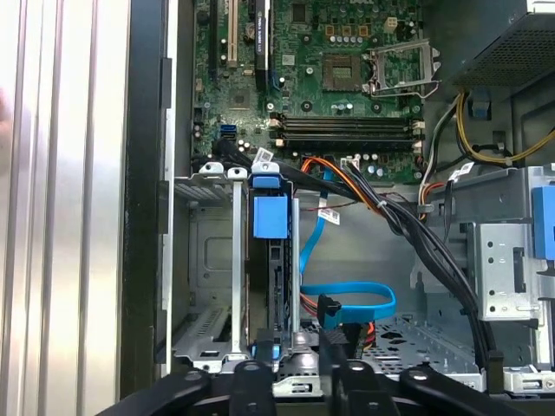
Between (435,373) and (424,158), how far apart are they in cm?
29.9

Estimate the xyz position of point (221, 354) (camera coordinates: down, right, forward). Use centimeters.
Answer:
(9.2, -3.5, 22.3)

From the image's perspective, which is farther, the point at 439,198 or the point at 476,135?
the point at 476,135

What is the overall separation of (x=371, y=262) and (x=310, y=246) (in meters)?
0.104

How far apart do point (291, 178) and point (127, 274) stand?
0.511 feet

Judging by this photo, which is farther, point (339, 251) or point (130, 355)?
point (339, 251)

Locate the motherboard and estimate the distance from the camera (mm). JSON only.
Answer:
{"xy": [347, 87], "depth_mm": 366}

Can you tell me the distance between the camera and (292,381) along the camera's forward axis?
0.200 meters

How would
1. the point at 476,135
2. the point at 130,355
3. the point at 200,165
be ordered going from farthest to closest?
the point at 476,135
the point at 200,165
the point at 130,355

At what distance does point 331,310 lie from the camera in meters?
0.174

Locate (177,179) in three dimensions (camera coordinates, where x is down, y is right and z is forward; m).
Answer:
(-0.021, -0.063, 0.219)

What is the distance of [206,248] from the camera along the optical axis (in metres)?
0.368

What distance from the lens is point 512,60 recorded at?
294mm

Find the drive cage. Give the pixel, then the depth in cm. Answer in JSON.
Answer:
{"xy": [238, 269], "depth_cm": 21.8}

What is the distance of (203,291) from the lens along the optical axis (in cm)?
36.3

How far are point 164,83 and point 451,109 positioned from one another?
0.298 m

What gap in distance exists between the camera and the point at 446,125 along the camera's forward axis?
0.362m

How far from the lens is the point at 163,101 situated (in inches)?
8.13

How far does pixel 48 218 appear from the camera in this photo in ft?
1.206
